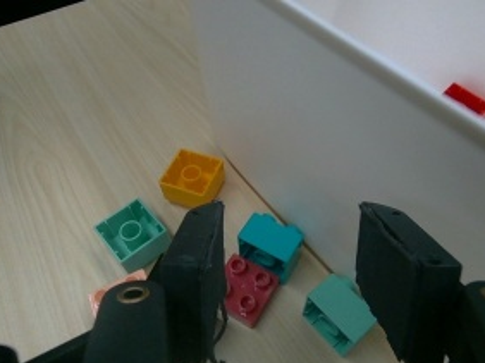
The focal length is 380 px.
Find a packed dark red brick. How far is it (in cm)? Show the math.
Position in the image: (251, 288)
Edges: (230, 315), (257, 265)
Apparent size = sqrt((257 - 230)**2 + (315 - 265)**2) = 57 px
Physical size ~ 3.2 cm
Depth = focal length * physical size / apparent size = 380 * 3.2 / 57 = 21.3 cm
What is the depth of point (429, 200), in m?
0.116
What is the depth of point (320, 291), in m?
0.187
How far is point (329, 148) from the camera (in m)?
0.142
